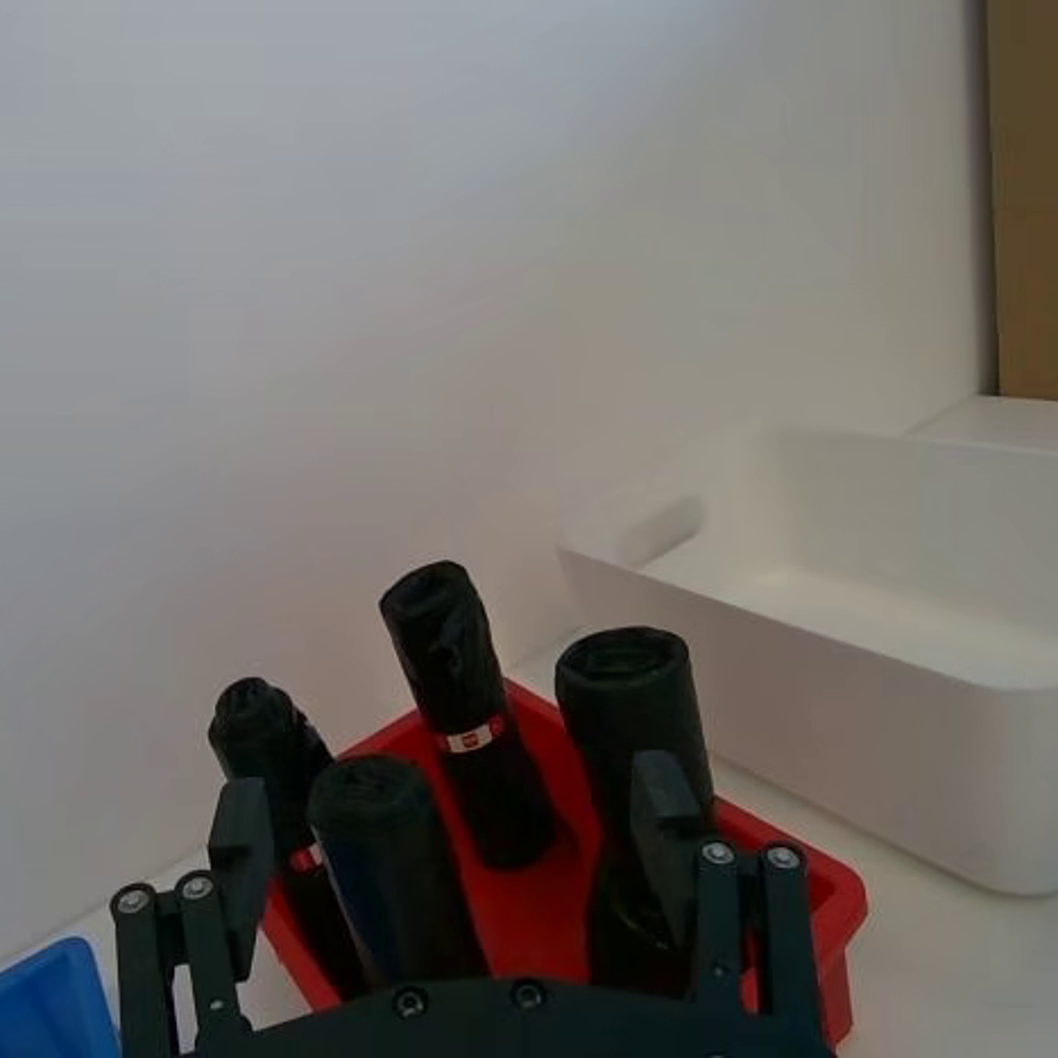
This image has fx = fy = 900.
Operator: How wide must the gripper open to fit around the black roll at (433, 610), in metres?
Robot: 0.037 m.
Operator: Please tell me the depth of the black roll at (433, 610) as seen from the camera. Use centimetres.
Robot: 39.3 cm.
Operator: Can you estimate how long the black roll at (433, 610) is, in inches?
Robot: 6.3 in.
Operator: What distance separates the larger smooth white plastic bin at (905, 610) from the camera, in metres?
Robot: 0.550 m.
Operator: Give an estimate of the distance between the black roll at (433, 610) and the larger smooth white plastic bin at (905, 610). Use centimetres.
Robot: 33.6 cm.
